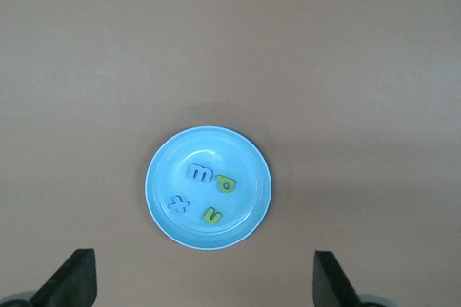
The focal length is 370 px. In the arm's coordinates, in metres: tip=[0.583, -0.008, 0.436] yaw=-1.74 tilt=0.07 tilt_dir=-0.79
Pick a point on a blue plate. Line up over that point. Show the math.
Blue plate: pixel (209, 180)
Spot straight below the gripper: (210, 162)
Gap right in the picture ≈ -0.003 m
Gap up in the picture ≈ -0.028 m
Picture right, in the arm's axes = (cos(yaw), sin(yaw)) = (cos(-1.74), sin(-1.74)) = (-0.168, -0.986)
Picture up, in the arm's axes = (-sin(yaw), cos(yaw)) = (0.986, -0.168)
Move = gap right * picture right + gap up * picture up = -0.003 * (-0.168, -0.986) + (-0.028) * (0.986, -0.168) = (-0.027, 0.008) m
Target = tip + move = (0.583, -0.008) + (-0.027, 0.008) = (0.556, 0.000) m
Length of the move = sqrt((-0.027)^2 + 0.008^2) = 0.028 m
Already lined up (within 0.02 m)? 0.028 >= 0.02, so no
